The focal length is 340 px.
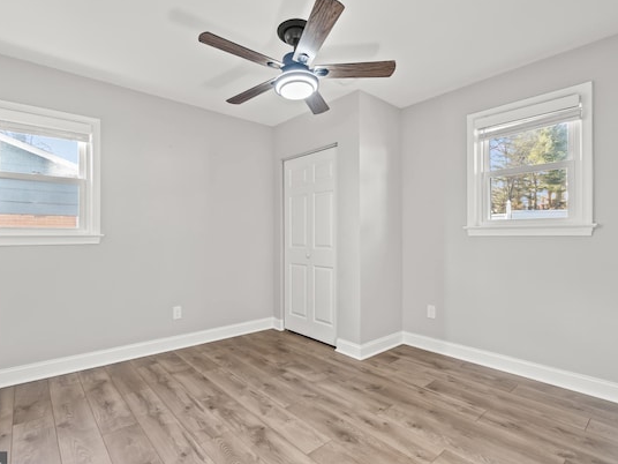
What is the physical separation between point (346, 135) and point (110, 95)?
2306 mm

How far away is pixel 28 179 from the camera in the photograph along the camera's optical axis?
108 inches

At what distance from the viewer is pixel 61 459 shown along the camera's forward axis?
5.80ft

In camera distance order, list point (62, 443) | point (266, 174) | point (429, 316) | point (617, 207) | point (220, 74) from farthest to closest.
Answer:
point (266, 174), point (429, 316), point (220, 74), point (617, 207), point (62, 443)

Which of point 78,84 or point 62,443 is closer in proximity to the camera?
point 62,443

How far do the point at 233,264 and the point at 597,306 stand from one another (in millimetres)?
3376

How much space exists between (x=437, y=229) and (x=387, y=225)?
1.62 feet

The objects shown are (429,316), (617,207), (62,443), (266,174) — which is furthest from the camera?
(266,174)

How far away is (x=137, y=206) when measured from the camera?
3298mm

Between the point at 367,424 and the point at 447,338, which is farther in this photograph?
the point at 447,338

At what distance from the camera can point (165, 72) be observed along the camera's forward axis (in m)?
2.95

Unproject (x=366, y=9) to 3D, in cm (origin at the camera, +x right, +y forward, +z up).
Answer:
(37, 221, 144)

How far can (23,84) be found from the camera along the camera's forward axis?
2.69 metres

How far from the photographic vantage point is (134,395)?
8.19 ft

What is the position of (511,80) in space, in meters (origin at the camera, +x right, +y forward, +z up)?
(1.76, 3.04, 1.32)

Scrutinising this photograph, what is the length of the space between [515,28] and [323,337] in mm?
3197

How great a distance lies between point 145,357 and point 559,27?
435cm

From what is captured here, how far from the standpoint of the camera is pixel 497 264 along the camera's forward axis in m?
3.14

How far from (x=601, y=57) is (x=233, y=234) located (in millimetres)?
3647

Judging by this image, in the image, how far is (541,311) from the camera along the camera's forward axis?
2878 millimetres

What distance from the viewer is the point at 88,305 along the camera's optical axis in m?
3.00

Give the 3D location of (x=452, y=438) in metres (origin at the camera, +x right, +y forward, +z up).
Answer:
(0.85, 2.05, -1.22)

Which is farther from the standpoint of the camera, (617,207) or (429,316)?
(429,316)
